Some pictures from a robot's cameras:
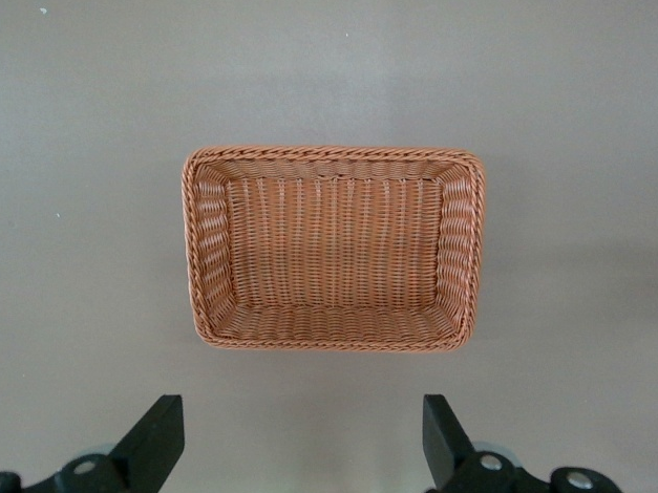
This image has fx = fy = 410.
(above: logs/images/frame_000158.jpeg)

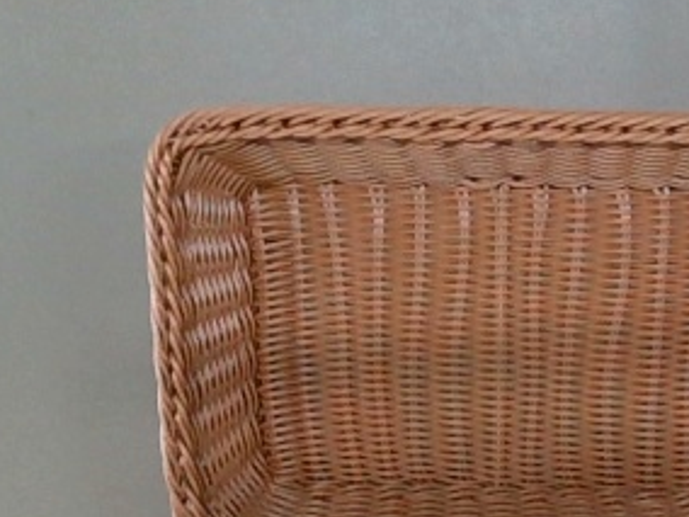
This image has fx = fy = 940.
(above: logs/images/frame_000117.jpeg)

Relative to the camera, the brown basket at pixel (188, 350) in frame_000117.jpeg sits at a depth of 493 mm.
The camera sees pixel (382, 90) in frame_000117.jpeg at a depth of 513 mm.
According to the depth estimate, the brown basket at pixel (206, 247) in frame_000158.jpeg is 493 mm from the camera.
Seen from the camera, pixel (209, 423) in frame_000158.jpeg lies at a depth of 592 mm.
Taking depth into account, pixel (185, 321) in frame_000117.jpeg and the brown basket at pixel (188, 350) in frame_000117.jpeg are 15 mm apart.
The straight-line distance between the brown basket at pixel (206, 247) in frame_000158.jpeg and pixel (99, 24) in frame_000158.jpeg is 294 mm.
